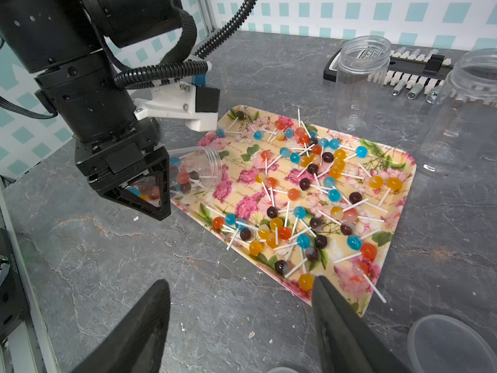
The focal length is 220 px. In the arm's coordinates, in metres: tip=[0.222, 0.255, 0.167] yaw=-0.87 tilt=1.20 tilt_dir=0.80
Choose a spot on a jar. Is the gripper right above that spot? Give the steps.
Jar: pixel (488, 79)
Going straight down, the gripper lands at: (277, 342)
Error right in the image: about 0.214 m
Error up in the image: about 0.160 m
Image right, in the arm's axes = (cos(yaw), sin(yaw)) = (cos(-0.87), sin(-0.87)) = (0.645, -0.764)
Image up, in the arm's axes = (-sin(yaw), cos(yaw)) = (0.764, 0.645)
Move = error right * image right + error up * image up = 0.214 * (0.645, -0.764) + 0.160 * (0.764, 0.645) = (0.260, -0.060) m
Goal = tip + move = (0.222, 0.255) + (0.260, -0.060) = (0.482, 0.195) m
Length of the move = sqrt(0.260^2 + (-0.060)^2) = 0.267 m
Lined up (within 0.02 m)? 0.267 >= 0.02, so no
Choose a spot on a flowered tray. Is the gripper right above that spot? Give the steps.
Flowered tray: pixel (240, 197)
Going straight down, the gripper lands at: (277, 342)
Error right in the image: about -0.035 m
Error up in the image: about 0.155 m
Image right, in the arm's axes = (cos(yaw), sin(yaw)) = (cos(-0.87), sin(-0.87)) = (0.645, -0.764)
Image up, in the arm's axes = (-sin(yaw), cos(yaw)) = (0.764, 0.645)
Move = error right * image right + error up * image up = -0.035 * (0.645, -0.764) + 0.155 * (0.764, 0.645) = (0.096, 0.127) m
Goal = tip + move = (0.222, 0.255) + (0.096, 0.127) = (0.318, 0.382) m
Length of the move = sqrt(0.096^2 + 0.127^2) = 0.159 m
Lined up (within 0.02 m)? 0.159 >= 0.02, so no
